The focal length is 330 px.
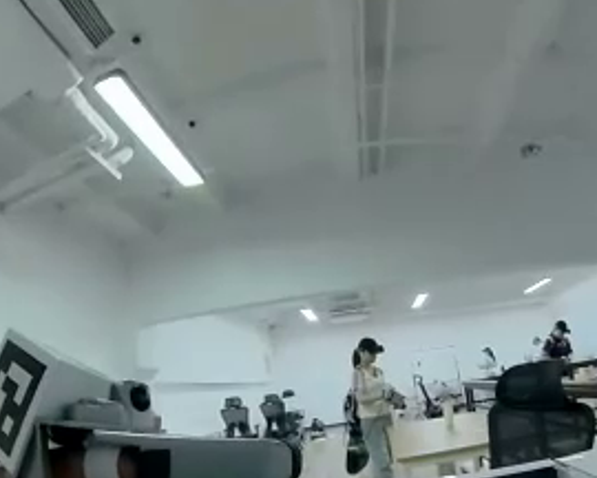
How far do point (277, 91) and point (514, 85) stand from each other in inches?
79.26

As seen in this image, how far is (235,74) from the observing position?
2.655 meters

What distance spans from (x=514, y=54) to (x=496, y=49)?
0.159 meters

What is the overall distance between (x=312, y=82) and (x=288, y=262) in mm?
1738

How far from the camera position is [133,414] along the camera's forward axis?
0.190 m

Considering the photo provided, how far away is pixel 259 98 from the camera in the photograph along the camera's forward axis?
9.535 ft

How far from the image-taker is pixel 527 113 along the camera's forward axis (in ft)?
9.595

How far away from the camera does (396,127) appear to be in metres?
3.290

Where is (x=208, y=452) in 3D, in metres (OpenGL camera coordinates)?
(-0.047, -0.095, -0.137)

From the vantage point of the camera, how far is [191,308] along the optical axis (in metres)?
3.731

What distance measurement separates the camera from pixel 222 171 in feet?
11.999

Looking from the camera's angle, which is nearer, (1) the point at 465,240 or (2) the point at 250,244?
(1) the point at 465,240

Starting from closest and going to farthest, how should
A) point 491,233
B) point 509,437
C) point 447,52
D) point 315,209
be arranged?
point 509,437, point 447,52, point 491,233, point 315,209

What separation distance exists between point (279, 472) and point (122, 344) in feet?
13.699

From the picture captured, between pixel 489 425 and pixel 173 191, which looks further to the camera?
pixel 173 191

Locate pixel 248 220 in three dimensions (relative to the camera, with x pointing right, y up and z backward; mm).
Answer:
(-549, 212, -3911)

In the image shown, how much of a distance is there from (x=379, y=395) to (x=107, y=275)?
319.6 cm

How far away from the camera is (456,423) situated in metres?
1.864

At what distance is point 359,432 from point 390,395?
0.485m

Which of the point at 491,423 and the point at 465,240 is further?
the point at 465,240

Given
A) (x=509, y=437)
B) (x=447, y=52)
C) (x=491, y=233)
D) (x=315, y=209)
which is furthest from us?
(x=315, y=209)

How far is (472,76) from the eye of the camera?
269.2cm

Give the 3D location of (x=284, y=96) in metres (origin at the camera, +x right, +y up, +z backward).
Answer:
(-0.148, 1.186, -2.910)
